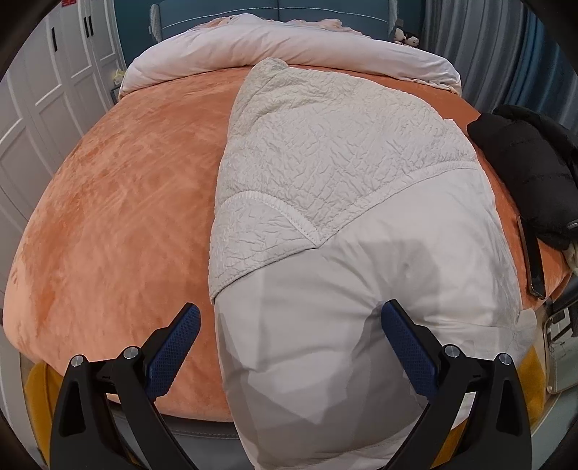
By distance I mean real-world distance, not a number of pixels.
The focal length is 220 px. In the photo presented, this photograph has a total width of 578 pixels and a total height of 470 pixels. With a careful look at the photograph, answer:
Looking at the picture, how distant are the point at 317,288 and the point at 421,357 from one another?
0.204 ft

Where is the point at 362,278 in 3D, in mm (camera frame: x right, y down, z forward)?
(39, 20, 114)

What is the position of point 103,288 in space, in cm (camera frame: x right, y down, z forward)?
(-22.9, 5.8, 19.6)

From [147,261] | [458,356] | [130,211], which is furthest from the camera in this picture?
[130,211]

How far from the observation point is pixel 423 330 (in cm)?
7.8

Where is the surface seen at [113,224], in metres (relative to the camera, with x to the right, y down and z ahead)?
(-0.261, -0.025, 0.251)

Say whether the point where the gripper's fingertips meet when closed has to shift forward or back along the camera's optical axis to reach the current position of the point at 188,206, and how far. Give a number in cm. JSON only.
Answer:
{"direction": "forward", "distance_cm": 13.5}

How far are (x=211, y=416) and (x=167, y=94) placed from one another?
85.7 centimetres

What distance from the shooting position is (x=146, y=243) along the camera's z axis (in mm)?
235

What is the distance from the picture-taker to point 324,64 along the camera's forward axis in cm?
64.7

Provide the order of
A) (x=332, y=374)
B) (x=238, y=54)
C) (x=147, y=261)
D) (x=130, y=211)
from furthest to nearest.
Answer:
(x=238, y=54)
(x=130, y=211)
(x=147, y=261)
(x=332, y=374)

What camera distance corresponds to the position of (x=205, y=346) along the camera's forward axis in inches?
6.94

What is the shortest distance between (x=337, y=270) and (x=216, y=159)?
286 millimetres

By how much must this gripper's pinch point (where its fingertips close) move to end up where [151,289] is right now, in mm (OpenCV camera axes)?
(-150, 18, 71)

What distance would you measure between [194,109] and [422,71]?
98.1 cm

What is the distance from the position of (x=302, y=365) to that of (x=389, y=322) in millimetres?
48

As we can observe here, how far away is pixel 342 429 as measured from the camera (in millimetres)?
81

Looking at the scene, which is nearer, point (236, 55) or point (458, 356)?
point (458, 356)

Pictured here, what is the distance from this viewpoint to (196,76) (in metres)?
0.652

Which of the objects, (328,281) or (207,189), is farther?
(207,189)

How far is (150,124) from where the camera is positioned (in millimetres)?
422

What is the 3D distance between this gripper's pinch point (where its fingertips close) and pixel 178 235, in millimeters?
178

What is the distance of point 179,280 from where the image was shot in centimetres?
21.0

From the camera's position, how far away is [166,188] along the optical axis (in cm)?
28.6

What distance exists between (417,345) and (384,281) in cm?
4.6

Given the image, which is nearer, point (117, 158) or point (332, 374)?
point (332, 374)

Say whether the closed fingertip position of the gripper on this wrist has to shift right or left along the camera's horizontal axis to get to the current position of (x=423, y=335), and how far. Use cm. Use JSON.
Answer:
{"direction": "right", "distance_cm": 5.6}
